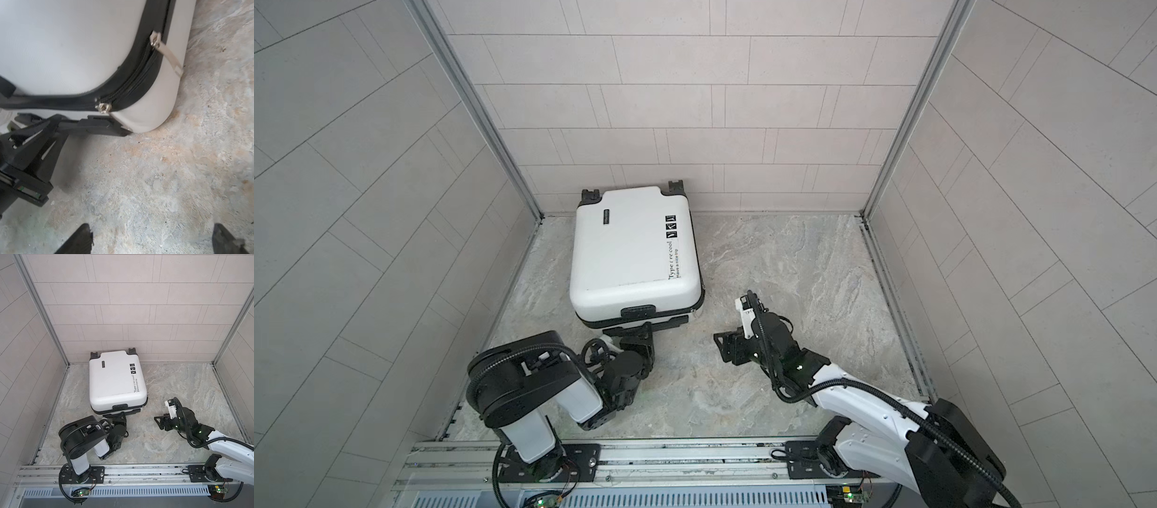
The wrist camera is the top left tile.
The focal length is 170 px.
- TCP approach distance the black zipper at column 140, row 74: 9.2 centimeters
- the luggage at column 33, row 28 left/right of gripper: Left
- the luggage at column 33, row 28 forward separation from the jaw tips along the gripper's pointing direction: 3.9 centimeters
